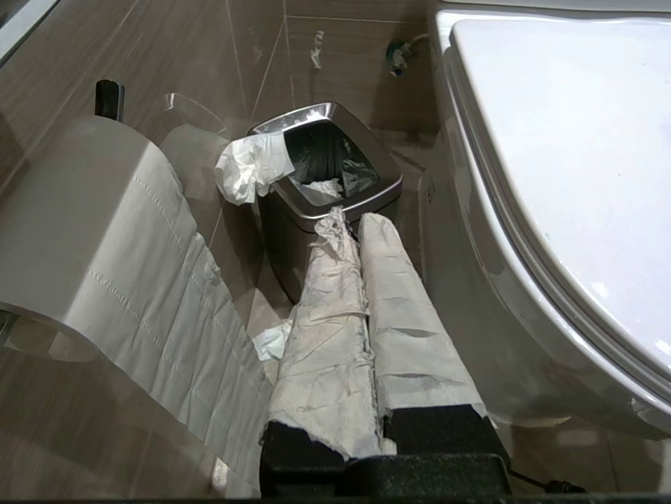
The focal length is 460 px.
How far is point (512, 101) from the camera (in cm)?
47.9
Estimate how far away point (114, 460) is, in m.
0.404
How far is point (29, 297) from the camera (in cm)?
16.7
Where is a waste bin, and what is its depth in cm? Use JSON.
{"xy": [347, 176], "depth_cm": 75.9}
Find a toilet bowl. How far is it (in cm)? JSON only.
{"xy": [589, 207], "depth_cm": 39.7}
